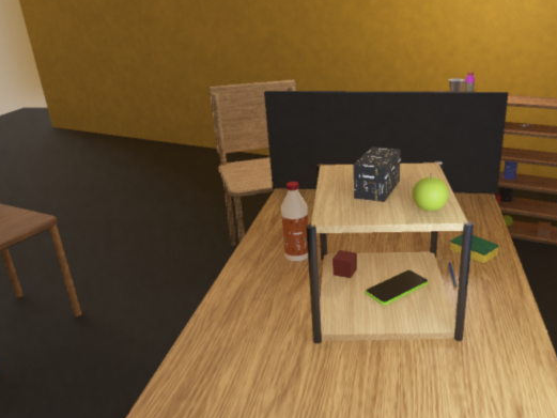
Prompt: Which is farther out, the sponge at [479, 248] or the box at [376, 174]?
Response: sponge

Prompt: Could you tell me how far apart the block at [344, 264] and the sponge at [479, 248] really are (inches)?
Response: 14.6

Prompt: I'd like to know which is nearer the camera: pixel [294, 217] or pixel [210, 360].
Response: pixel [210, 360]

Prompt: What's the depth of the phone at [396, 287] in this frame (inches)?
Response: 45.7

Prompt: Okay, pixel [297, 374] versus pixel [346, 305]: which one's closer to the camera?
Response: pixel [297, 374]

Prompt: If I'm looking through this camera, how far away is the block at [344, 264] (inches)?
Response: 48.1

